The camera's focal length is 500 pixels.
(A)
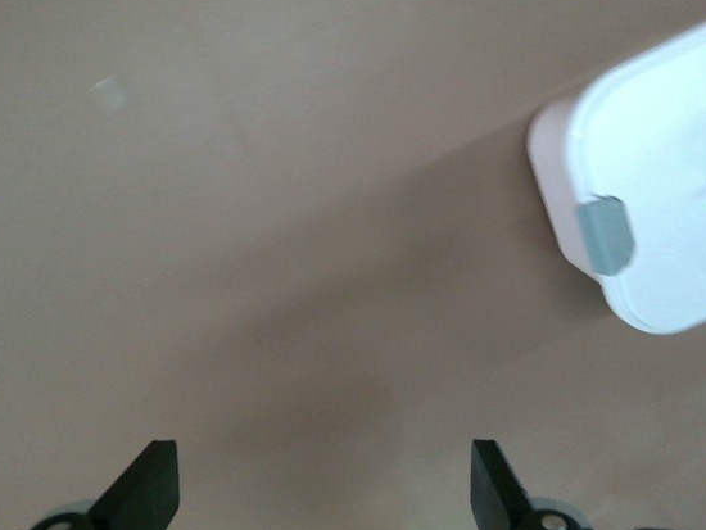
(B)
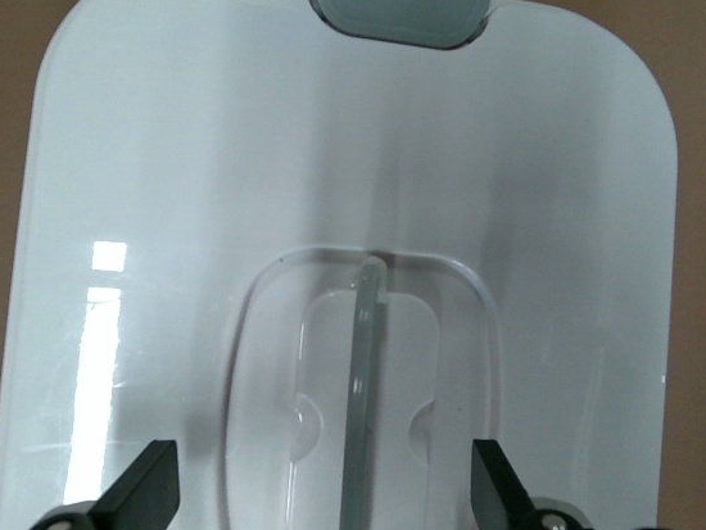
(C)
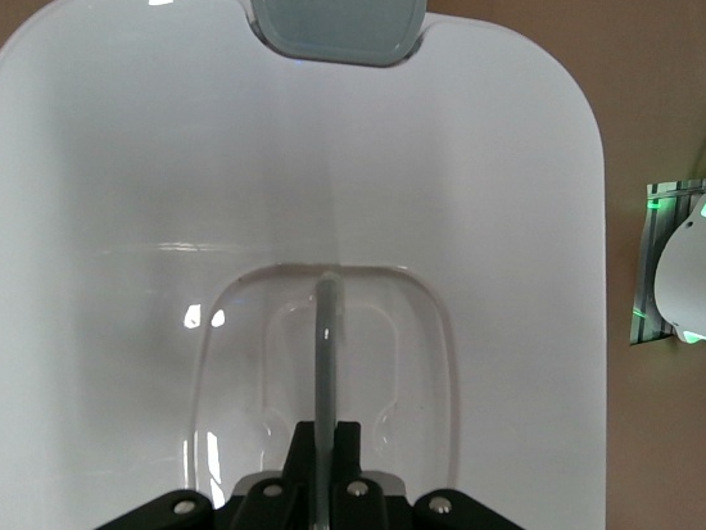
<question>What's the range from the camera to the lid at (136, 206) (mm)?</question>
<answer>~179 mm</answer>
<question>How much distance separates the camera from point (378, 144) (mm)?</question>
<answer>~196 mm</answer>
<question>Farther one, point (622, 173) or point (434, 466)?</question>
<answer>point (622, 173)</answer>
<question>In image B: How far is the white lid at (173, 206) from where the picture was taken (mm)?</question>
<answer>~174 mm</answer>
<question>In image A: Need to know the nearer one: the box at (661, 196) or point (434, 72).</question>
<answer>the box at (661, 196)</answer>
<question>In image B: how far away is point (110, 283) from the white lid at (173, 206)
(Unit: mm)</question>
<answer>~33 mm</answer>
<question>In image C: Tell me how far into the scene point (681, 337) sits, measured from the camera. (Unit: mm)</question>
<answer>~611 mm</answer>
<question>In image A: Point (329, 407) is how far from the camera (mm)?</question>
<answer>~586 mm</answer>
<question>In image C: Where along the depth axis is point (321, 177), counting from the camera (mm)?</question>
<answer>~194 mm</answer>
